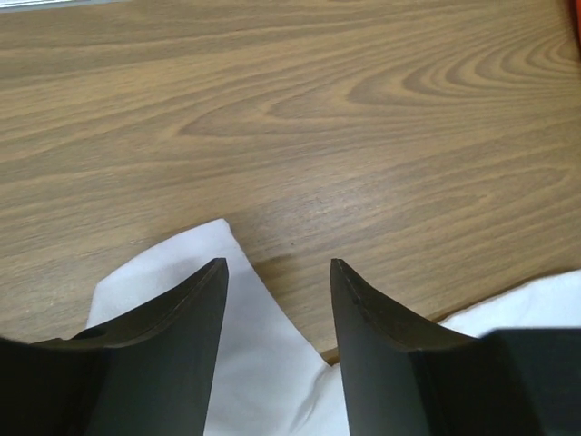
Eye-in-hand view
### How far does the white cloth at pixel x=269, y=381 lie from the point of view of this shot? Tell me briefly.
Maybe 179 mm.

